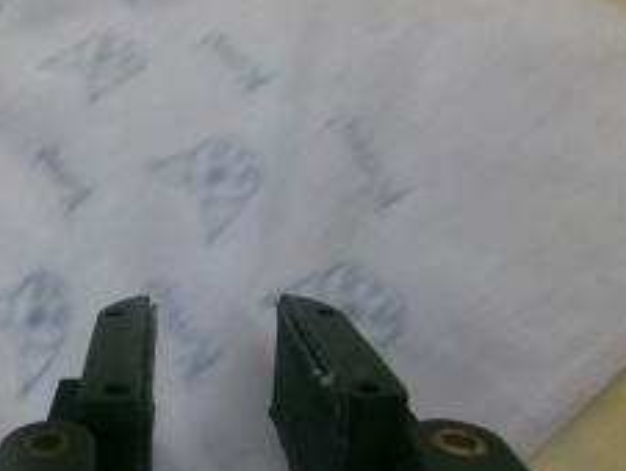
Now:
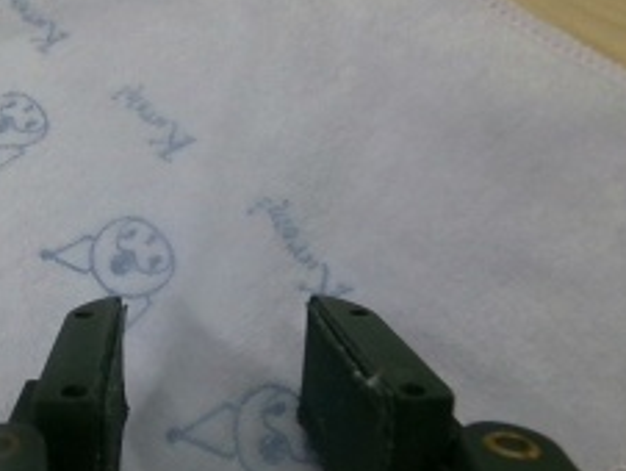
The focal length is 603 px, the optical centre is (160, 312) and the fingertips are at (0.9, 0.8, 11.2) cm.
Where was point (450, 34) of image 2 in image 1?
out of view
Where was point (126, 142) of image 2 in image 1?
[212, 77]
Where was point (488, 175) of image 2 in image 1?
[521, 103]
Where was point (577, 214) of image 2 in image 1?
[597, 130]
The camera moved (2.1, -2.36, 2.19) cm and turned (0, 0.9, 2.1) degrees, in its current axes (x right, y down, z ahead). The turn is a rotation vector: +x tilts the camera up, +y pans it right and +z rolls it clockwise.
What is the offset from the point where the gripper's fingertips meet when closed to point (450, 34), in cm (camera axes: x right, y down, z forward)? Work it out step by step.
Match in image 1: out of view, so can't triangulate
Estimated depth ≈ 14.1 cm
Right of the camera = (x - centre x) × depth / focal length = (450 - 160) × 14.1 / 603 = 6.8 cm
Down from the camera = (y - centre y) × depth / focal length = (34 - 312) × 14.1 / 603 = -6.5 cm
From the fingertips = (right, down, depth) - fingertips = (6.8, -6.5, 14.1) - (0.9, 0.8, 11.2) = (5.9, -7.3, 2.9) cm
Between the fingers? no
